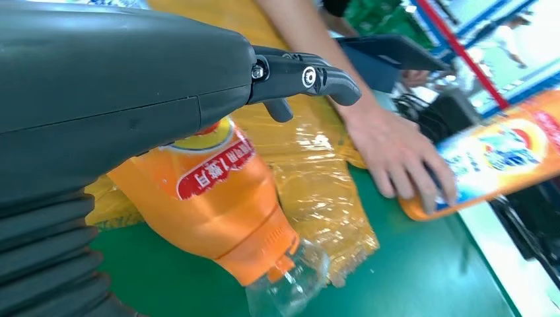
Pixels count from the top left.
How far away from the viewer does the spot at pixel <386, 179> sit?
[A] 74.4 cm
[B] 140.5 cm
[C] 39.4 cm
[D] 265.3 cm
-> C
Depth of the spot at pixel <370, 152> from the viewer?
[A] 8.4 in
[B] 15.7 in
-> B
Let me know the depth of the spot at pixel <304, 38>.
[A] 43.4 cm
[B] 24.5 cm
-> A
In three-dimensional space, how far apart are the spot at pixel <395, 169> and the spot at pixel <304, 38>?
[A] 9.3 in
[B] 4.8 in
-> A
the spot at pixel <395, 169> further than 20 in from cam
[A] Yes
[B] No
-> B
